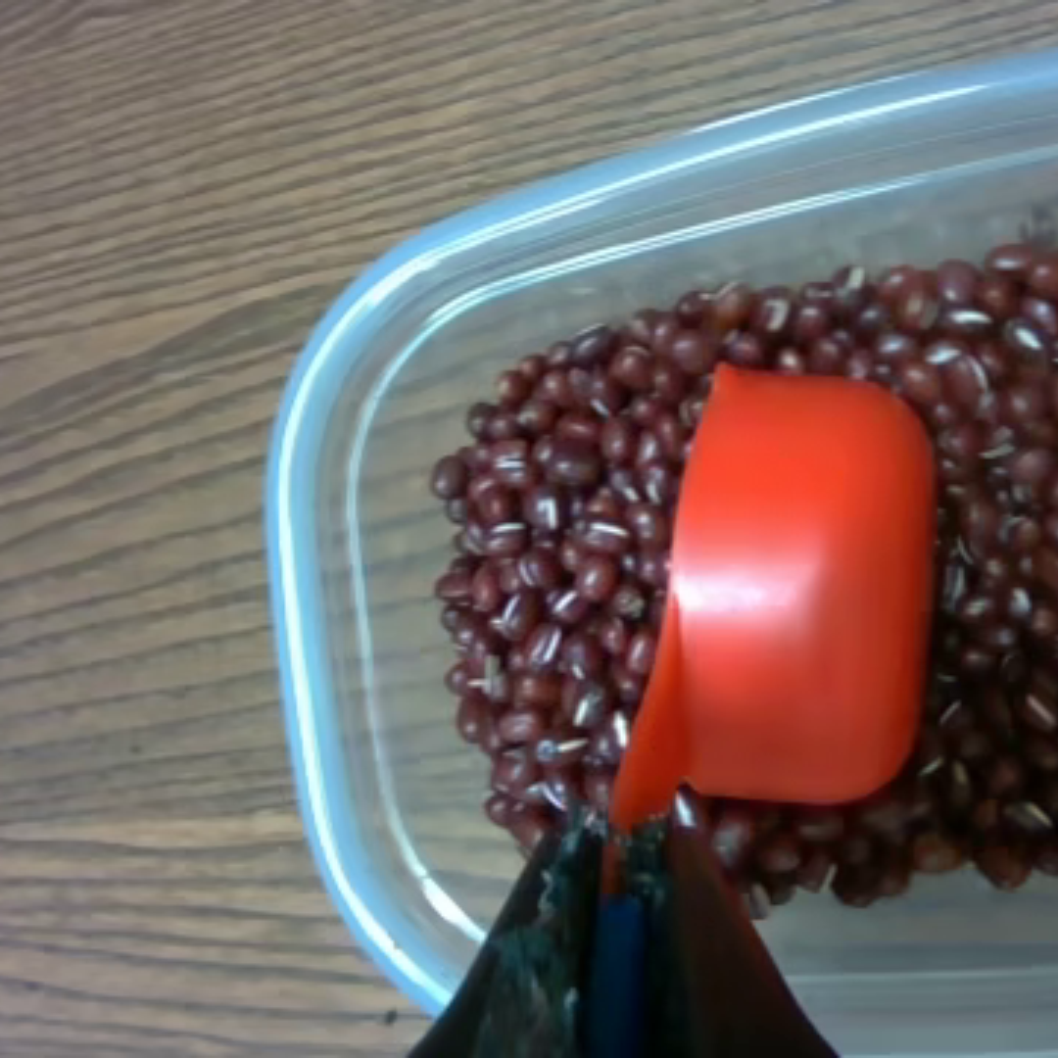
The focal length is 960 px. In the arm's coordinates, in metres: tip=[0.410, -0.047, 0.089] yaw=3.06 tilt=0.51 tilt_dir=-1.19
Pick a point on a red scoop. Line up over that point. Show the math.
Red scoop: at (836, 533)
Spot straight below the gripper: (766, 714)
Error right in the image ≈ 0.017 m
Error up in the image ≈ 0.035 m
Image right, in the arm's axes = (cos(yaw), sin(yaw)) = (cos(3.06), sin(3.06)) = (-0.997, 0.082)
Image up, in the arm's axes = (-sin(yaw), cos(yaw)) = (-0.082, -0.997)
Move = error right × image right + error up × image up = 0.017 × (-0.997, 0.082) + 0.035 × (-0.082, -0.997) = (-0.020, -0.034) m
New position = tip + move = (0.410, -0.047) + (-0.020, -0.034) = (0.390, -0.081) m
Distance to move = √((-0.020)² + (-0.034)²) = 0.039 m
Lined up before moving (within 0.02 m)? 0.039 ≥ 0.02, so no
